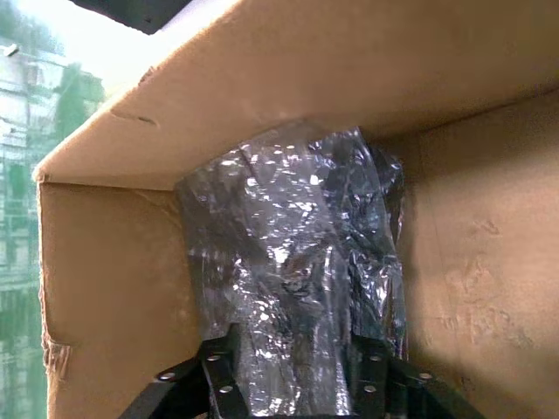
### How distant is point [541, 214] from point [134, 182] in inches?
9.7 in

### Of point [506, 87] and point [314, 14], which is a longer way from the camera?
Point [506, 87]

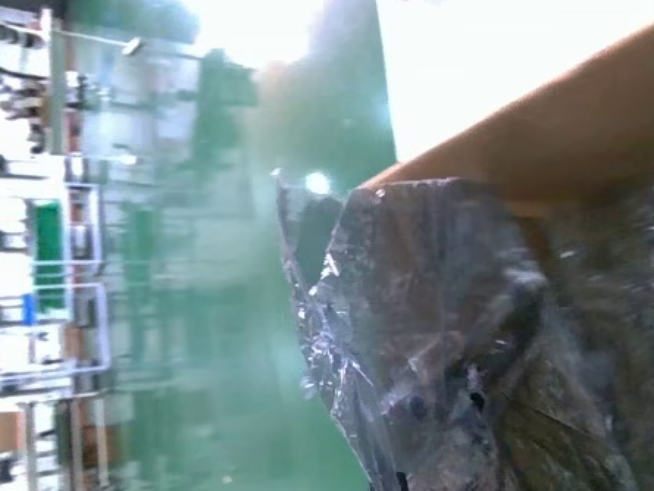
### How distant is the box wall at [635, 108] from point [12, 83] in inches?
207.9 in

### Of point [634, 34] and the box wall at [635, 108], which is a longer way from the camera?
The box wall at [635, 108]

